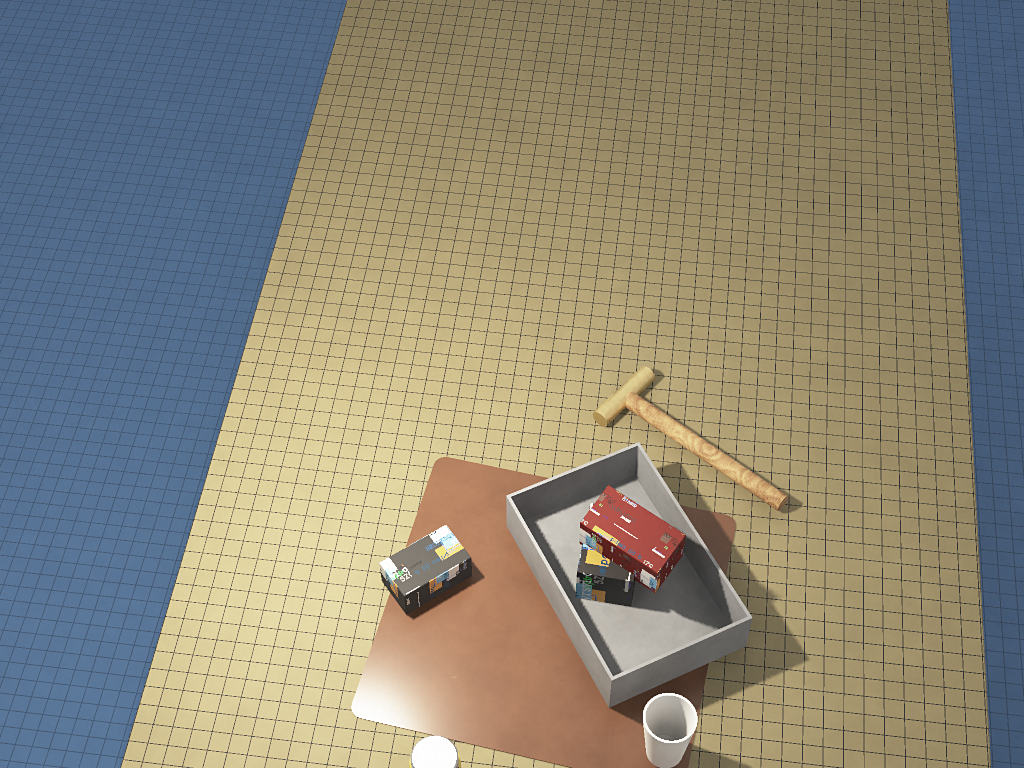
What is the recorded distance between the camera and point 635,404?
2.272 m

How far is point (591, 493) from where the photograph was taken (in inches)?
86.73

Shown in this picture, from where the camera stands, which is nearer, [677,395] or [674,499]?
[674,499]

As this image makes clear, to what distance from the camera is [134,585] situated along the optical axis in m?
2.904

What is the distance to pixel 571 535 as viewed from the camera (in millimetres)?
2162

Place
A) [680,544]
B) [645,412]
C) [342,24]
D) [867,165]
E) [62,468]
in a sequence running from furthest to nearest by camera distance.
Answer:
[62,468]
[342,24]
[867,165]
[645,412]
[680,544]

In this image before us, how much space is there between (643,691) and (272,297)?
84.8 cm

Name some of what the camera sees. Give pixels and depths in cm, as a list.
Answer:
- box [426,569]: 207.8 cm
- cup [668,726]: 196.8 cm

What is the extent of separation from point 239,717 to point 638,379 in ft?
2.412

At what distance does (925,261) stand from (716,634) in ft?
2.594

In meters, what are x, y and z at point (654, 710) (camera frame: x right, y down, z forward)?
(0.173, 0.396, 1.933)

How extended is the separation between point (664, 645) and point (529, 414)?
0.411 m

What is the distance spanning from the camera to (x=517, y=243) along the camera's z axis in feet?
8.175

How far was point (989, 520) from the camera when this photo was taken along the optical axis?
298.0 cm

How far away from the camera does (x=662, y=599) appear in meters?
2.101

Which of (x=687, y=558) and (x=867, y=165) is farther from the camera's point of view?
(x=867, y=165)

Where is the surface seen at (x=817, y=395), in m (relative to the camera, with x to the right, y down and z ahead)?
(0.442, 0.017, 2.309)

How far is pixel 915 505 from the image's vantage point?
2194 mm
